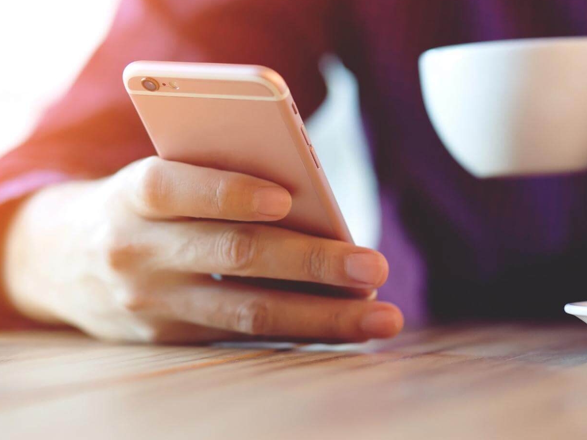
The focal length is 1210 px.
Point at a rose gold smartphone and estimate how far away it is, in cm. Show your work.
Location: (237, 132)
Edges: (134, 61), (350, 236)
Apparent size = √((350 − 134)² + (236 − 61)²) = 278 px
Real size ≈ 11.0 cm
Depth = focal length × real size ÷ apparent size = 1210 × 11.0 ÷ 278 = 47.9 cm
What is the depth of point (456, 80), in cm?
57.8
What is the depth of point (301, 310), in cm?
52.4
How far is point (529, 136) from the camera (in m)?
0.583
